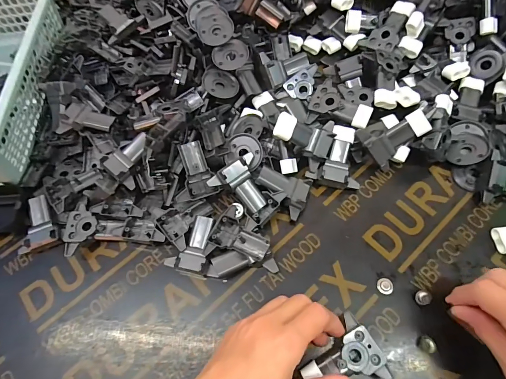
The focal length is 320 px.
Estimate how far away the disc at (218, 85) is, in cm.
37.1
